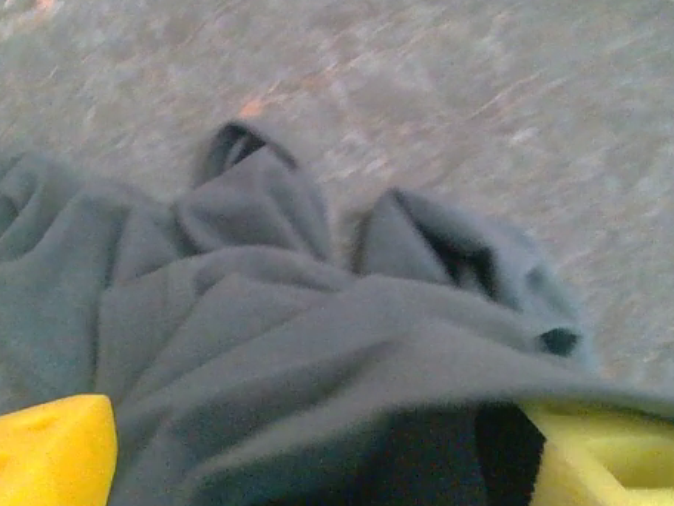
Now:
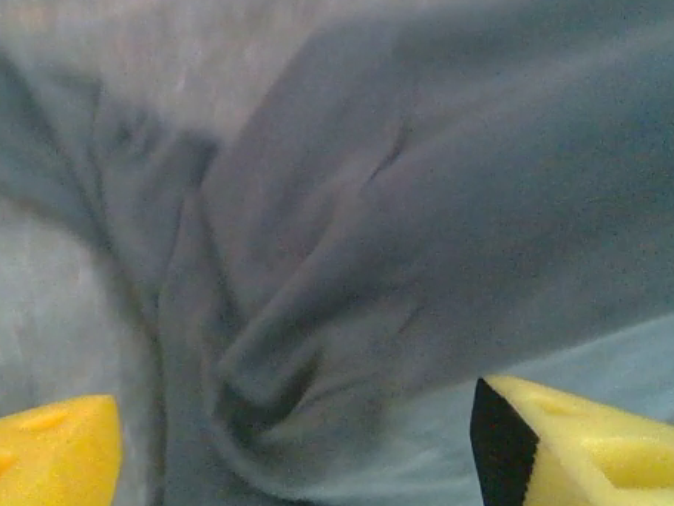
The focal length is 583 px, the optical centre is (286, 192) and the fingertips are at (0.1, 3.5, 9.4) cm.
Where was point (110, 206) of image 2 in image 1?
out of view
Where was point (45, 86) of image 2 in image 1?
out of view
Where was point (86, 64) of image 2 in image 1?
out of view
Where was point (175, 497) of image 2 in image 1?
out of view
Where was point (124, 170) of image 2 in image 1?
[12, 246]
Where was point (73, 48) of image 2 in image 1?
out of view
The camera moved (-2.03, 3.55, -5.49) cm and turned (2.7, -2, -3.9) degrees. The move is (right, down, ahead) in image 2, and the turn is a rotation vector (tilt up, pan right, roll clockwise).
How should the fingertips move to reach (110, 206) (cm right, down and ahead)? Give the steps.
In image 1: out of view, so can't triangulate
Depth by eye ≈ 27.8 cm
Right of the camera = (x − centre x) × depth ÷ focal length = (110 − 286) × 27.8 ÷ 583 = -8.4 cm
Down from the camera = (y − centre y) × depth ÷ focal length = (206 − 192) × 27.8 ÷ 583 = 0.7 cm
From the fingertips = (right, down, depth) − fingertips = (-8.4, 0.7, 27.8) − (0.1, 3.5, 9.4) = (-8.5, -2.8, 18.4) cm
Between the fingers? no
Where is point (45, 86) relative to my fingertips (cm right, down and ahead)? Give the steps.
In image 1: out of view, so can't triangulate
Depth by eye ≈ 29.3 cm
Right of the camera = (x − centre x) × depth ÷ focal length = (45 − 286) × 29.3 ÷ 583 = -12.1 cm
Down from the camera = (y − centre y) × depth ÷ focal length = (86 − 192) × 29.3 ÷ 583 = -5.3 cm
From the fingertips = (right, down, depth) − fingertips = (-12.1, -5.3, 29.3) − (0.1, 3.5, 9.4) = (-12.2, -8.8, 19.9) cm
Between the fingers? no
